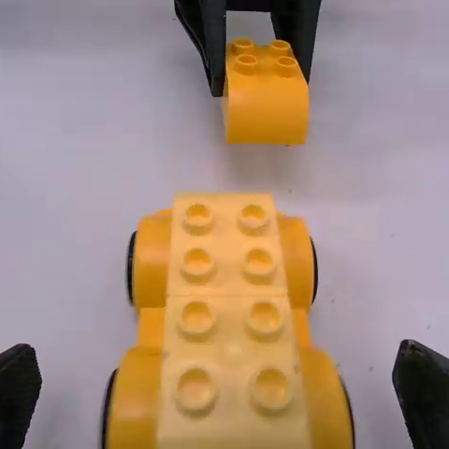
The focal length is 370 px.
<question>Which horizontal and vertical shift centers the end effector on the held block near 265,108?
A. right by 0.02 m, up by 0.05 m B. right by 0.02 m, down by 0.05 m</question>
<answer>A. right by 0.02 m, up by 0.05 m</answer>
<question>Looking down the gripper's axis, how far ahead of the tips is the held block near 265,108?
A. 0.08 m B. 0.03 m C. 0.02 m D. 0.05 m</question>
<answer>A. 0.08 m</answer>
